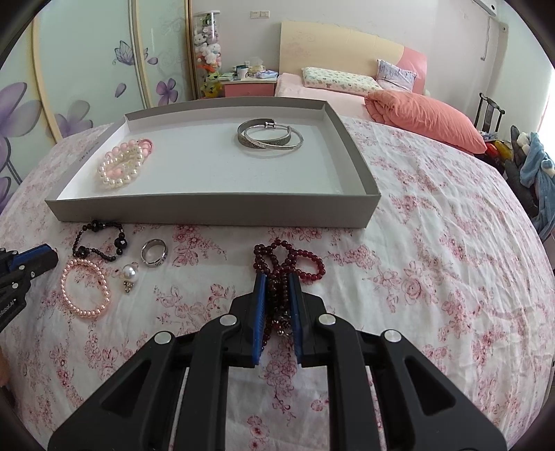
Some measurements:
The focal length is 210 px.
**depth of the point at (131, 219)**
14.6 centimeters

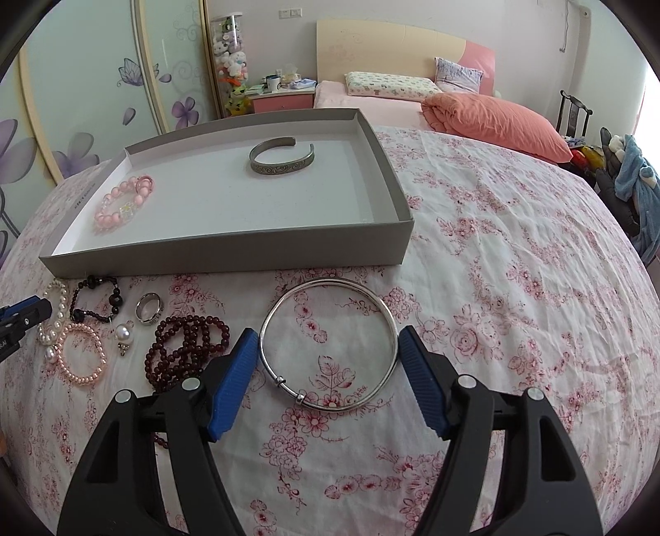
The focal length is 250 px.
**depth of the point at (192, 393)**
6.7 centimeters

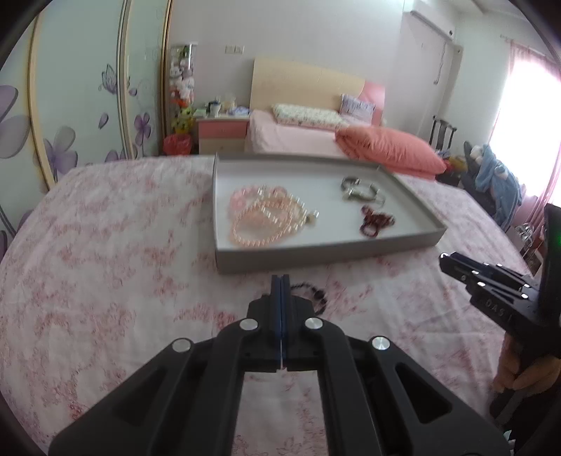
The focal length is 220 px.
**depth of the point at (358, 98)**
191.2 centimeters

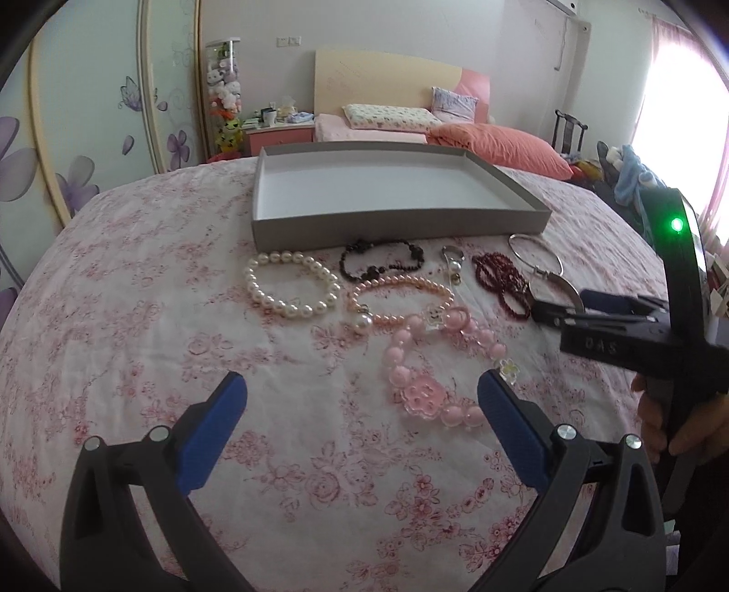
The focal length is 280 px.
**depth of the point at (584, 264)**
26.3 centimeters

